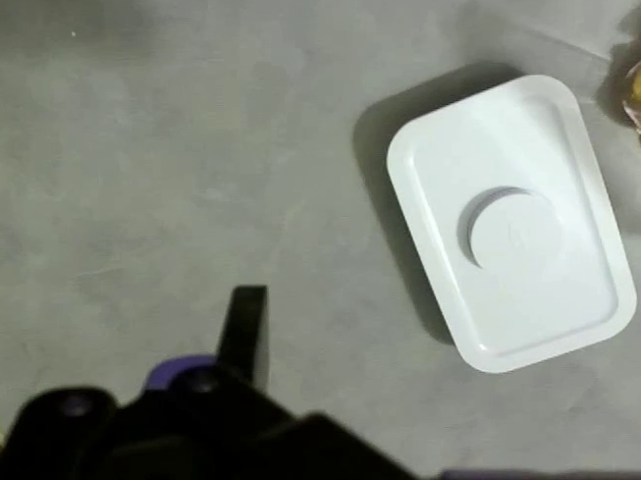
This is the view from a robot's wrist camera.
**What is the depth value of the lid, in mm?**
392 mm.

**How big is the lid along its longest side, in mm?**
158 mm.

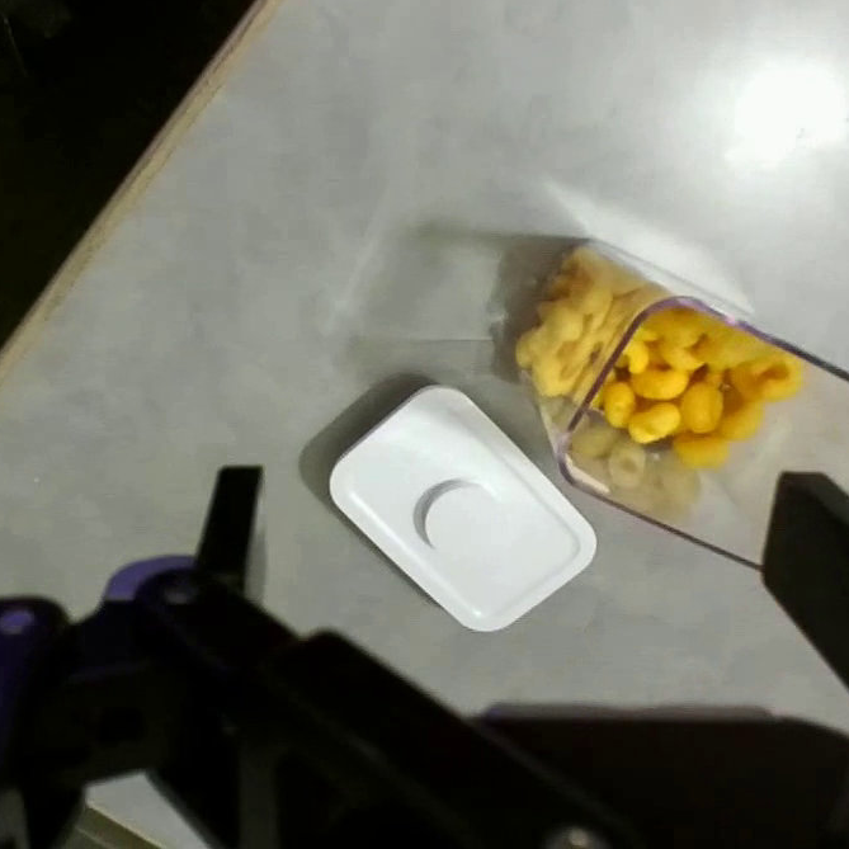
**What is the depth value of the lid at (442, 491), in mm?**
561 mm.

